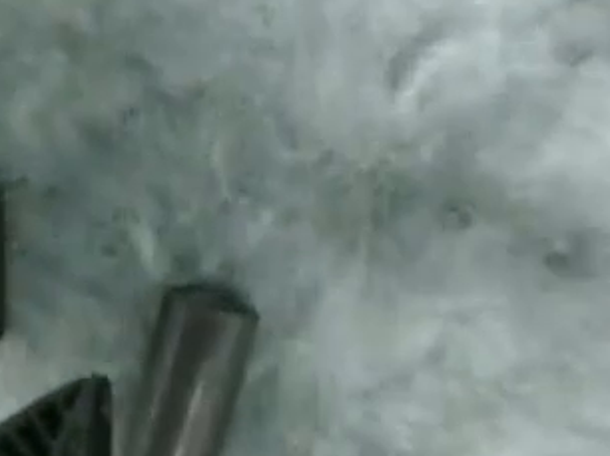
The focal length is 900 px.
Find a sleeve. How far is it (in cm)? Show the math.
Location: (190, 387)
Opposite edges: (137, 375), (233, 402)
Span in the image = sqrt((233 - 137)**2 + (402 - 375)**2) = 100 px
True span ~ 1.8 cm
Distance from the camera = focal length * true span / span in the image = 900 * 1.8 / 100 = 16.2 cm
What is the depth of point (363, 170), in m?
0.16
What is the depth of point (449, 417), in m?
0.16
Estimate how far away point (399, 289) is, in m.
0.16
